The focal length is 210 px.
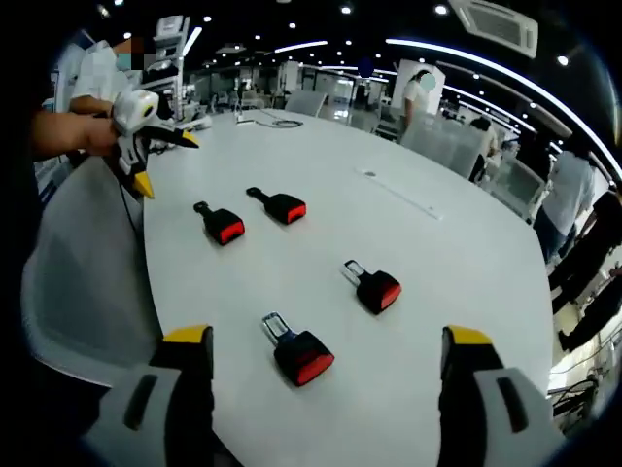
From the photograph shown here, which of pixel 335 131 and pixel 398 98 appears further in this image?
pixel 398 98

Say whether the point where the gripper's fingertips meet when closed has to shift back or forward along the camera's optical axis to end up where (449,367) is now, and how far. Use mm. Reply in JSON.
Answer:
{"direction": "back", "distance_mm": 60}

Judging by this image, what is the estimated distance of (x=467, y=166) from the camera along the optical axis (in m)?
0.785

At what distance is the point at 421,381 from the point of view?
17.8cm

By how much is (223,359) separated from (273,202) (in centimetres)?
27.4

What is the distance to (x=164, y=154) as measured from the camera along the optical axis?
629 mm

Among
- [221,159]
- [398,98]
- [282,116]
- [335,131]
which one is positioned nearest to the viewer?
[221,159]

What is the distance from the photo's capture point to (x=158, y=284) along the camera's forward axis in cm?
22.9

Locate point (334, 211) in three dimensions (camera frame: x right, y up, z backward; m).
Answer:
(0.034, 0.052, -0.412)

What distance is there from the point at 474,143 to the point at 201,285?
120.8cm

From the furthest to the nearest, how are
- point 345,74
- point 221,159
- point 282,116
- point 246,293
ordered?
point 345,74 > point 282,116 > point 221,159 > point 246,293

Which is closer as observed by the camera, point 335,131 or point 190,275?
point 190,275

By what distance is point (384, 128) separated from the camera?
285.9 cm

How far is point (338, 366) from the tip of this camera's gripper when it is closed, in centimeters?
10.7

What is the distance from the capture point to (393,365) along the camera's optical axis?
196 mm

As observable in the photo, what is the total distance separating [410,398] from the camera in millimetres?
163

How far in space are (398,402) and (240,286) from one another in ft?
0.809

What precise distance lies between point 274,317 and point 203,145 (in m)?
0.793

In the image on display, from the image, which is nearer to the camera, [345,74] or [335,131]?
[335,131]

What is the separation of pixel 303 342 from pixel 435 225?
0.403 metres

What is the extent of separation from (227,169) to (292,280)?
0.412m

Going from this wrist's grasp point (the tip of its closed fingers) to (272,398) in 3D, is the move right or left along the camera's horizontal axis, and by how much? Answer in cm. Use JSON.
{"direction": "left", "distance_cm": 5.0}

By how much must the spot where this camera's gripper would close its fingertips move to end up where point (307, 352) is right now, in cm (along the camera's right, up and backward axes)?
(-1.4, -4.9, -5.0)

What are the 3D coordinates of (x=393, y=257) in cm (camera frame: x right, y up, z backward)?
(12.8, -3.4, -33.3)

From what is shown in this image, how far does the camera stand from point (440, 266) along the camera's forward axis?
1.080 ft

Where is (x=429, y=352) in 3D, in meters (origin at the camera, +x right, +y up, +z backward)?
(0.144, -0.150, -0.207)

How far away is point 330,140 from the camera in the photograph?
0.844m
